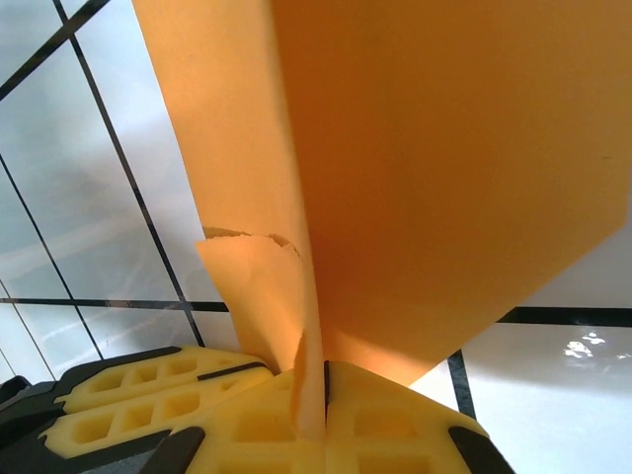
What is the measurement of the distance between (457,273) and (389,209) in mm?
20

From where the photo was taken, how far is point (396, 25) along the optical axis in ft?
0.233

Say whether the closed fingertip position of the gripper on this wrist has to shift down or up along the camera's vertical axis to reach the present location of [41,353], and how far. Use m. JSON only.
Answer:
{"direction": "down", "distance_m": 0.046}

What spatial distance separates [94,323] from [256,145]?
0.161 metres

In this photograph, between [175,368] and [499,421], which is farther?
[175,368]

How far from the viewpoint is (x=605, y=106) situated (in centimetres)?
6.0

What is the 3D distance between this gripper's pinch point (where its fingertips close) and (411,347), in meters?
0.023

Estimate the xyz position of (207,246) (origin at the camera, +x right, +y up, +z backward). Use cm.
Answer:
(-3.5, -0.2, -12.6)

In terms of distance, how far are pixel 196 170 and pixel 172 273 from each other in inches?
1.86

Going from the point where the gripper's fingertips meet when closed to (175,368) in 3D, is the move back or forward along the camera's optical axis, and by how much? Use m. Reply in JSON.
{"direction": "forward", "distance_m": 0.041}

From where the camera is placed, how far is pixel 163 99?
0.112 metres

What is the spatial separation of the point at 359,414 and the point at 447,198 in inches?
1.73

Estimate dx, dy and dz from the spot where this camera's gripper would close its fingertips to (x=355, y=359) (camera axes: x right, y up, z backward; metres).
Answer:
(0.008, 0.003, -0.011)

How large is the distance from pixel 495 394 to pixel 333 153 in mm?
68

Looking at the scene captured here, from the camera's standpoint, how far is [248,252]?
11.4cm

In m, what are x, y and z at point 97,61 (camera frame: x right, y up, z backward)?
(-0.069, 0.056, -0.122)

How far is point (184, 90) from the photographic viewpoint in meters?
0.106

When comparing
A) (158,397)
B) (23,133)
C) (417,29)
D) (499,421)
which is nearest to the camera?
(417,29)

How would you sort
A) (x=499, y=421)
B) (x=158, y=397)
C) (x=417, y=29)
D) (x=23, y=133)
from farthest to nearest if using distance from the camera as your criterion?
1. (x=23, y=133)
2. (x=158, y=397)
3. (x=499, y=421)
4. (x=417, y=29)

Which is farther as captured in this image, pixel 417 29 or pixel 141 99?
pixel 141 99

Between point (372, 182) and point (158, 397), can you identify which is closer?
point (372, 182)

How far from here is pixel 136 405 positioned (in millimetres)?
113

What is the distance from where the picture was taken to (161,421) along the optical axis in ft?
0.349

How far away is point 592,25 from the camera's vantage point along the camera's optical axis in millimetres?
57

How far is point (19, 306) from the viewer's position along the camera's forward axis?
0.262 m

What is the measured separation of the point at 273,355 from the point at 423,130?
0.085 metres

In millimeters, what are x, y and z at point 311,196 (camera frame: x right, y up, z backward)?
(-1, 11, -93)
